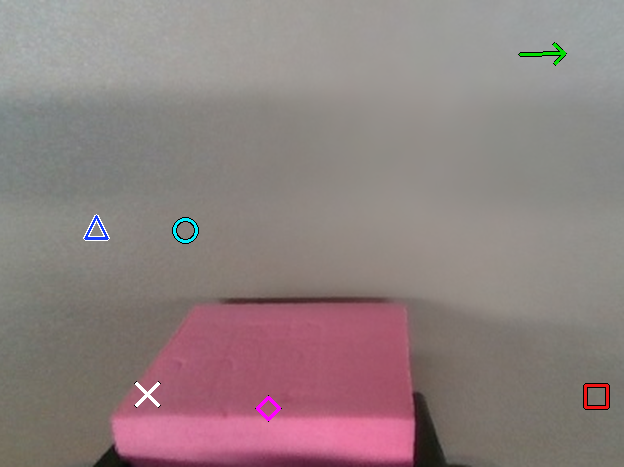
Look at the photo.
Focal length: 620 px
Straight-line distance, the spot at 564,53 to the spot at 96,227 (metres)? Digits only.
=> 0.141
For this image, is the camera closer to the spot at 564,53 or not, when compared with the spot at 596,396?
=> yes
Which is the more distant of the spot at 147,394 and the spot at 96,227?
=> spot at 96,227
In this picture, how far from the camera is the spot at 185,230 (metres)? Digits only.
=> 0.183
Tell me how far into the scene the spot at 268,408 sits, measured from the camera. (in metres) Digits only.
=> 0.117
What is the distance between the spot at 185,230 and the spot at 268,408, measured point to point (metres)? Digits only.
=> 0.080
